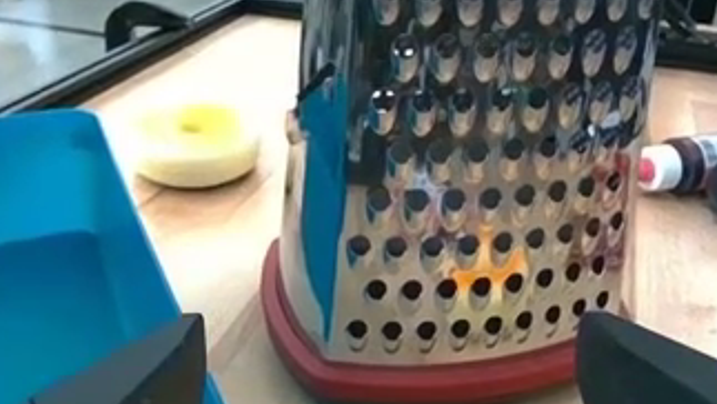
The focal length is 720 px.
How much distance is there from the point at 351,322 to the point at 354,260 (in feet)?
0.087

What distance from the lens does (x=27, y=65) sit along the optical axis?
117.65 inches

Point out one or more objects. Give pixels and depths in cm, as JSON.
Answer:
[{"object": "grater", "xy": [469, 120], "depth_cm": 23.6}]

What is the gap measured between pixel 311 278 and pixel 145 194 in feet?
0.621

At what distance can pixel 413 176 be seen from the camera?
244mm

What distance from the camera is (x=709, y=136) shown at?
449 mm

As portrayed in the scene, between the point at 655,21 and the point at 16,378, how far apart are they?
0.276 m

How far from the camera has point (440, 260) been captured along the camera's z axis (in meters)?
0.255

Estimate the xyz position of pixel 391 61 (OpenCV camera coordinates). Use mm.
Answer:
(10, -44, 228)

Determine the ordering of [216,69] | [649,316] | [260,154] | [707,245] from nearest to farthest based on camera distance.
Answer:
[649,316]
[707,245]
[260,154]
[216,69]

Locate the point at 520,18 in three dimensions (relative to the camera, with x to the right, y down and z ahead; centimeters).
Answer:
(5.0, -5.7, 22.6)

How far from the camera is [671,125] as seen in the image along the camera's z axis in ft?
1.820

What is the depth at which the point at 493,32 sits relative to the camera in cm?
22.6

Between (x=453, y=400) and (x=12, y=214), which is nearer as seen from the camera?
(x=453, y=400)

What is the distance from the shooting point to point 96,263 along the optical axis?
1.170 ft

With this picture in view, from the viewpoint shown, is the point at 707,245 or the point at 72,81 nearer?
the point at 707,245

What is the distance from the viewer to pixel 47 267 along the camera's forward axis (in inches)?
13.88

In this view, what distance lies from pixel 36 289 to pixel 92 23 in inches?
137.72
